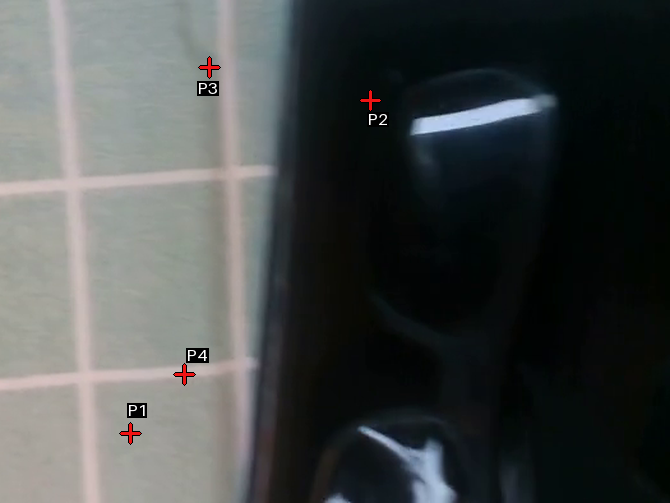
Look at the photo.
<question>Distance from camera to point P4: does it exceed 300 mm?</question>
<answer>no</answer>
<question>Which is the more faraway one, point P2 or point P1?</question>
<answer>point P1</answer>
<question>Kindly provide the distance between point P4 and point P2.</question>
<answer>91 mm</answer>
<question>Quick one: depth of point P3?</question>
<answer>202 mm</answer>
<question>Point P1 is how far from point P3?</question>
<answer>99 mm</answer>
